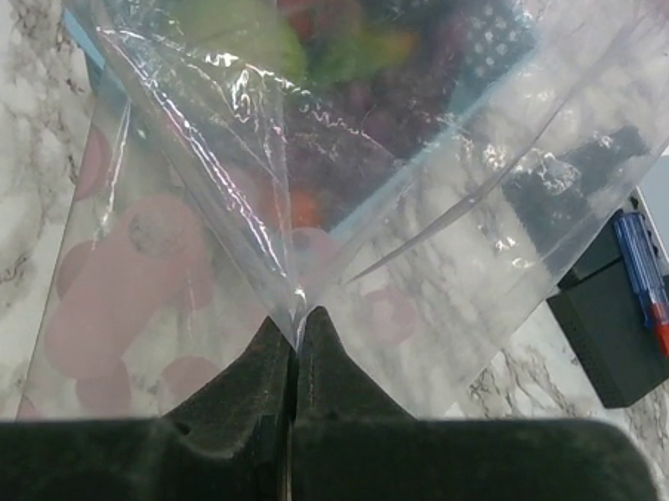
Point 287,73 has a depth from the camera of 16.6 centimeters.
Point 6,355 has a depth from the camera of 34.4 centimeters.
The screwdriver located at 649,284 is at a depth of 47.5 centimeters.
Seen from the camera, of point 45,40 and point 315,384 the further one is point 45,40.
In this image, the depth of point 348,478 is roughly 3.2 centimeters.
